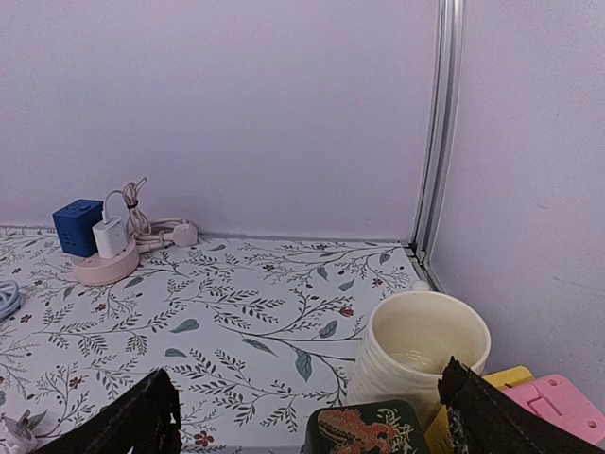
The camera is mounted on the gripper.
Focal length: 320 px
Quick one: depth of the cream cup @ <425, 342>?
A) 5.7 inches
B) 16.1 inches
C) 27.1 inches
D) 9.6 inches
Answer:
D
Quick one: depth of the blue cube @ <77, 225>?
A) 6.6 inches
B) 3.2 inches
C) 27.4 inches
D) 13.4 inches
Answer:
D
Quick one: depth of pixel <189, 398>?
A) 19.6 inches
B) 9.1 inches
Answer:
B
Quick one: depth of pixel <173, 273>?
A) 56.2 inches
B) 29.6 inches
C) 106.7 inches
D) 15.6 inches
Answer:
D
Quick one: depth of pixel <126, 333>?
A) 11.4 inches
B) 21.5 inches
Answer:
A
